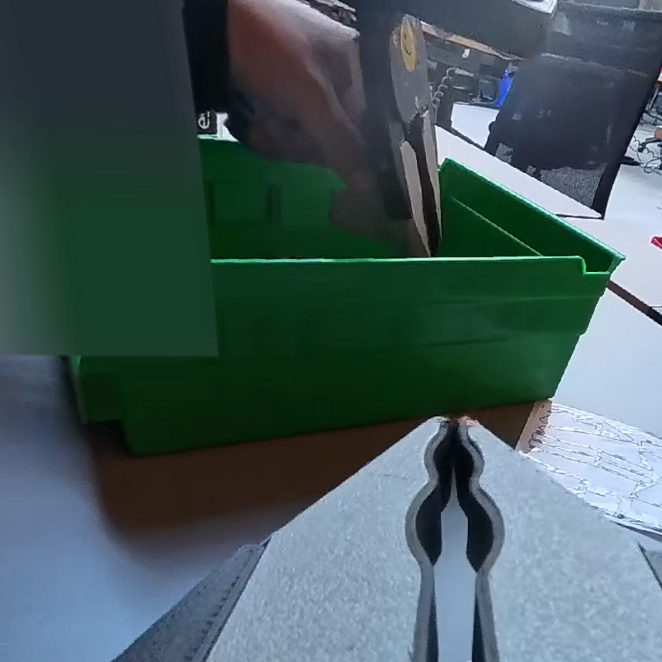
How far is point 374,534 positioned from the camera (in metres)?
0.095

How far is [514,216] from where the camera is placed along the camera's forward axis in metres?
0.480

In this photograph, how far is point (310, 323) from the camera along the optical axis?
33.0cm

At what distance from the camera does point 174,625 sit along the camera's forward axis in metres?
0.082

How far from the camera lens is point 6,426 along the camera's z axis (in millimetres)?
359

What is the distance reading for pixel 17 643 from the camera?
0.237 m

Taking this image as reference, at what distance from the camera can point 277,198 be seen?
51.6 centimetres

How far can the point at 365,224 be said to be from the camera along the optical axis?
45.8 cm
